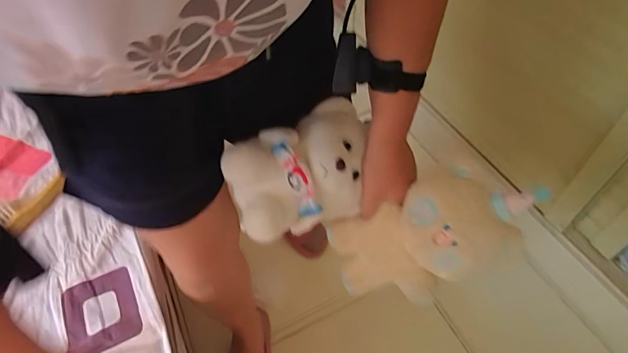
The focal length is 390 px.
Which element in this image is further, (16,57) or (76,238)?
(76,238)

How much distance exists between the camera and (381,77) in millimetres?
443

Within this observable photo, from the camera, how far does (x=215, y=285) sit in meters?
0.664

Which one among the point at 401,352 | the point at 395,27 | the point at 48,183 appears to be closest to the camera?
the point at 395,27

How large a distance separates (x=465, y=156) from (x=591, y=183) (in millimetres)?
289

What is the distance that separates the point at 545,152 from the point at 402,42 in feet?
2.026

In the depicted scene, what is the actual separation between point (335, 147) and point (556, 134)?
595mm

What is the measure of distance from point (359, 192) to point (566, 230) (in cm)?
69.3

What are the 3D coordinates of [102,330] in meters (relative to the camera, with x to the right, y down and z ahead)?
(-0.354, 0.259, 0.658)

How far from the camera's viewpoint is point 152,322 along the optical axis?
656 mm

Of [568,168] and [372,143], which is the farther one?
[568,168]

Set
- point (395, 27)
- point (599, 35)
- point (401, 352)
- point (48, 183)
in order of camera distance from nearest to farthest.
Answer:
point (395, 27)
point (599, 35)
point (48, 183)
point (401, 352)

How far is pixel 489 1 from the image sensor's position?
850 mm

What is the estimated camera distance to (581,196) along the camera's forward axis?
84.1cm

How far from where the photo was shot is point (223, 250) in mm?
633

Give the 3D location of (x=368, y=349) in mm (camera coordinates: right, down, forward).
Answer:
(140, 450, 1018)

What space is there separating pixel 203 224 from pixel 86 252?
322mm

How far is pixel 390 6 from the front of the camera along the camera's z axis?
0.399 meters

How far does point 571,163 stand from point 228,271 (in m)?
0.725

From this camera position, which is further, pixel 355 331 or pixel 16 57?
pixel 355 331

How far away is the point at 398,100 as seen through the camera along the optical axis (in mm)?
456

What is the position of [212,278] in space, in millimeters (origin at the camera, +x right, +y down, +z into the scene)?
(-170, 170, 654)

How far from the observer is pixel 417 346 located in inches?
38.41
